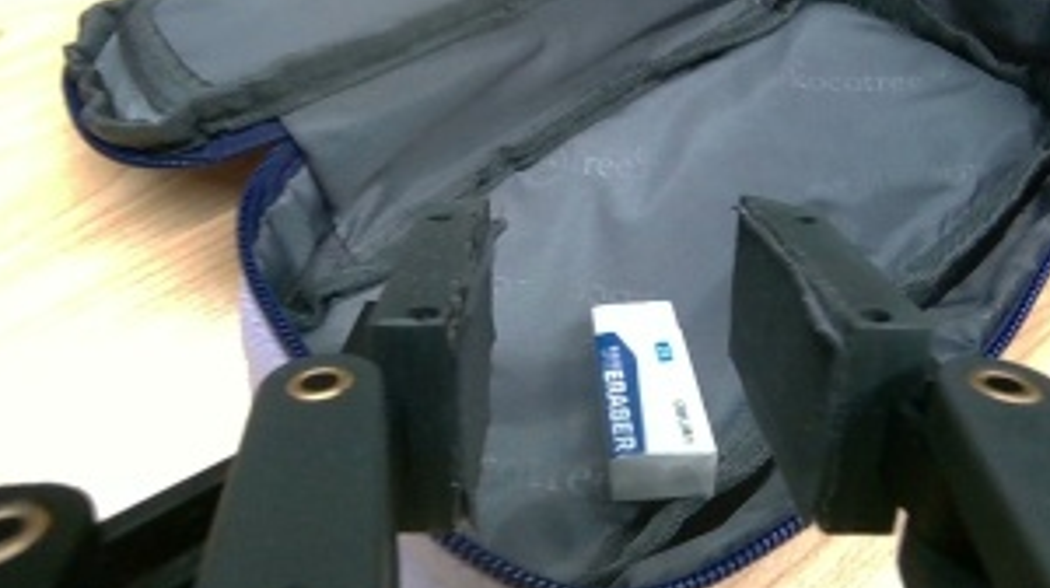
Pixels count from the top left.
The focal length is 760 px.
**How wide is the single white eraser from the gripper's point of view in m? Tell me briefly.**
Best guess: 0.017m.

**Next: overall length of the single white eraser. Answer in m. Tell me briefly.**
Estimated 0.040m.

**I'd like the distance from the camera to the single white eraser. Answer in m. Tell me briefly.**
0.146m.

